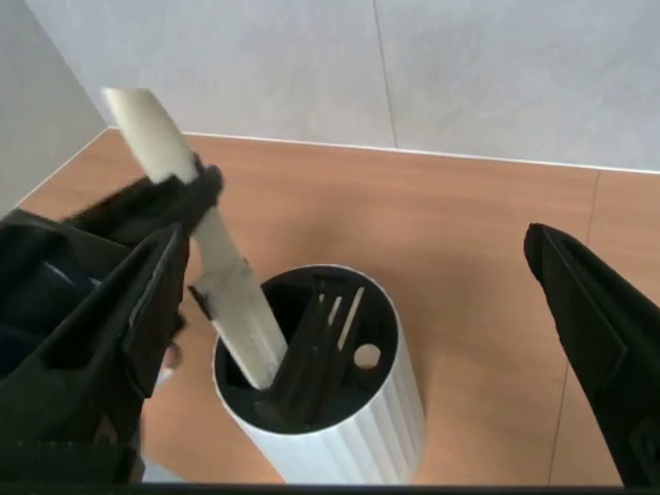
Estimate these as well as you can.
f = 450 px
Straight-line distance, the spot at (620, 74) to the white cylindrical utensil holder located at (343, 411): 21.1 in.
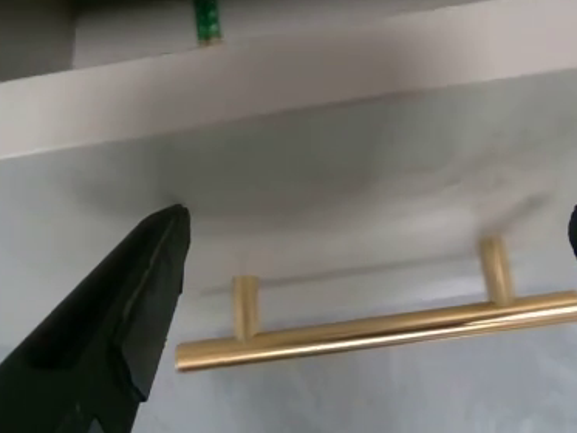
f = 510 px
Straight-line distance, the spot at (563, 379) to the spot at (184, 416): 18.7 in.
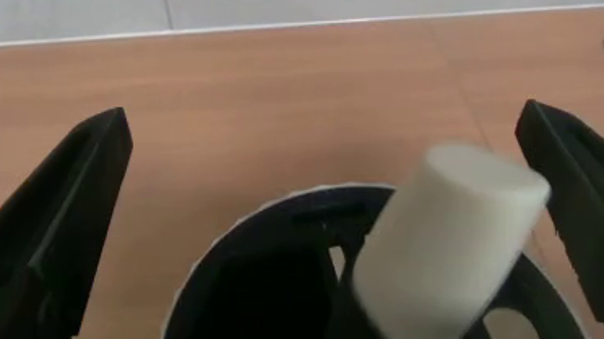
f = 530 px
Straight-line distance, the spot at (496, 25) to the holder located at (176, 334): 24.9 in.
